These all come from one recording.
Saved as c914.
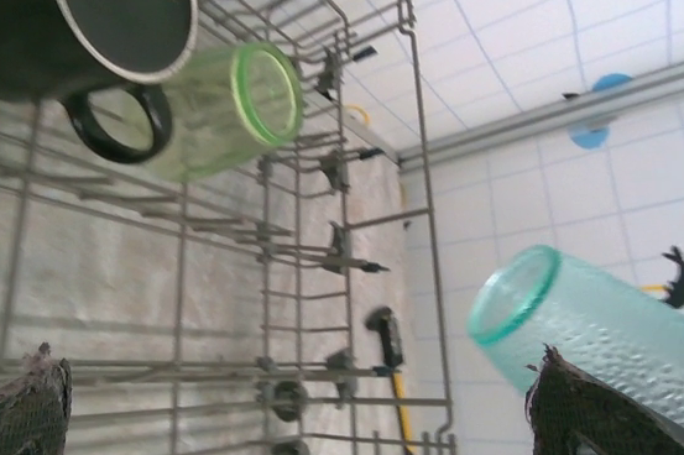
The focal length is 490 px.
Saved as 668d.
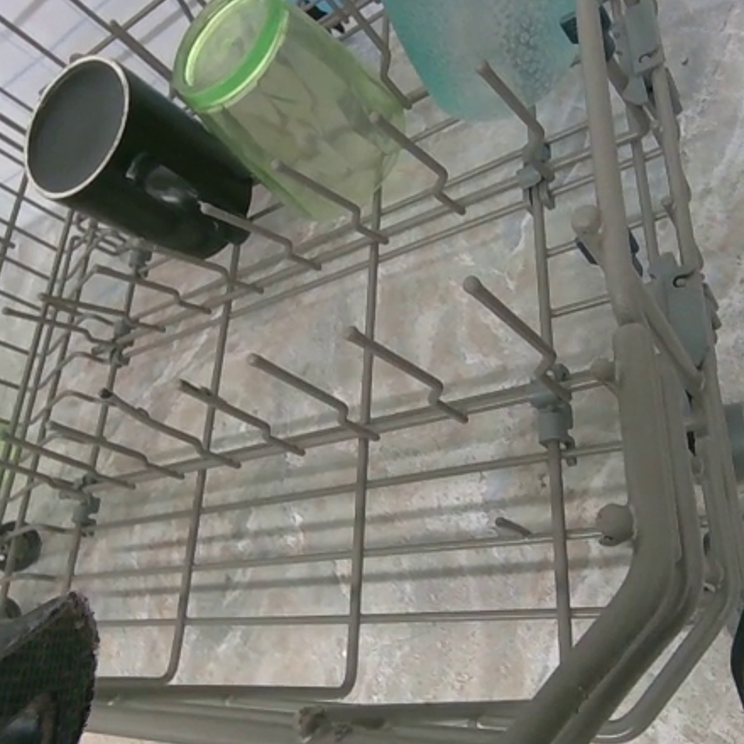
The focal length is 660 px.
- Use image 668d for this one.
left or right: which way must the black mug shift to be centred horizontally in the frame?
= right
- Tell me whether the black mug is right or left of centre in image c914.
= left
